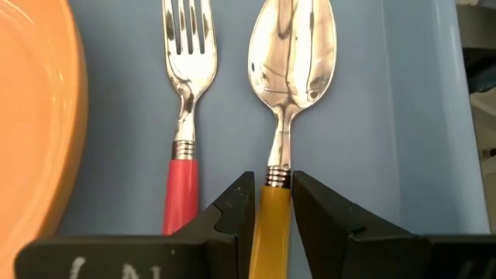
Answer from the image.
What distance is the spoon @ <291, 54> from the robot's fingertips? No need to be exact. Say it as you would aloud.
Six centimetres.
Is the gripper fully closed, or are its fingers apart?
The gripper is partly open, with its fingers apart.
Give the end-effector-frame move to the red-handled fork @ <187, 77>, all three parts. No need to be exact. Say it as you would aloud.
Four centimetres left; four centimetres up; four centimetres forward.
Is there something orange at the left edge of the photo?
Yes, there is something orange at the left edge.
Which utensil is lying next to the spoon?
The fork
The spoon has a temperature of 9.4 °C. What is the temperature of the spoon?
The spoon's temperature is 9.4 °C.
